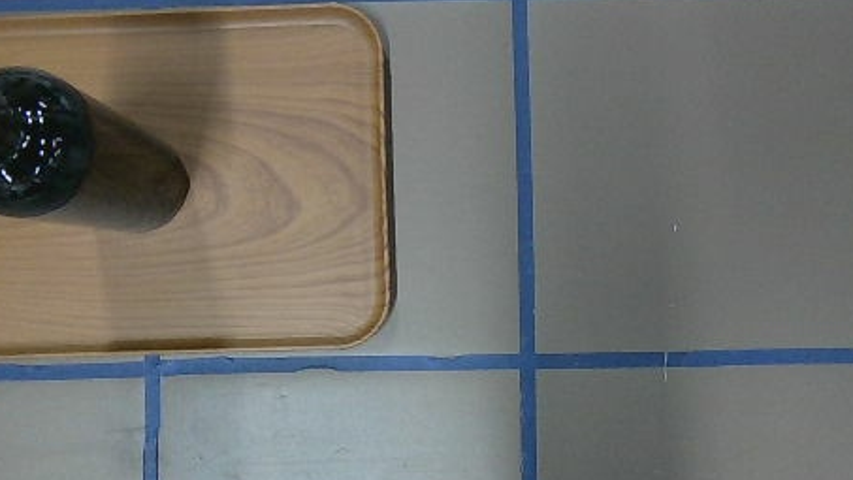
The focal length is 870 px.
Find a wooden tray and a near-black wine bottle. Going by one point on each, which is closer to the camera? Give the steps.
Wooden tray: pixel (266, 96), depth ≈ 56.4 cm
Near-black wine bottle: pixel (27, 147), depth ≈ 38.9 cm
Compare the depths: 38.9 < 56.4
Closer to the camera: near-black wine bottle
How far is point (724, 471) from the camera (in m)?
0.55
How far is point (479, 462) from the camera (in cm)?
55.2
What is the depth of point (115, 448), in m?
0.56
